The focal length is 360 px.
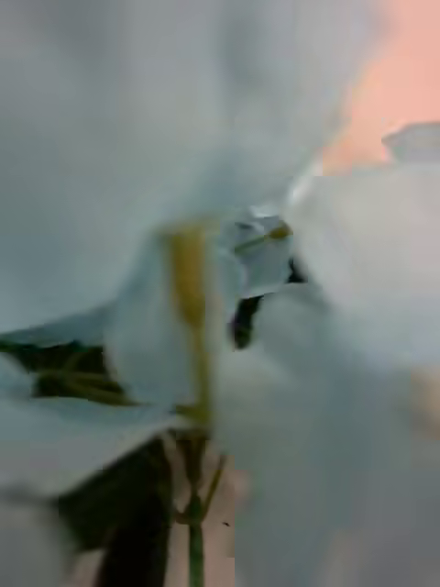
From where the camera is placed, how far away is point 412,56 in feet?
0.50

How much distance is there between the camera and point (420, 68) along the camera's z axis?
0.15m
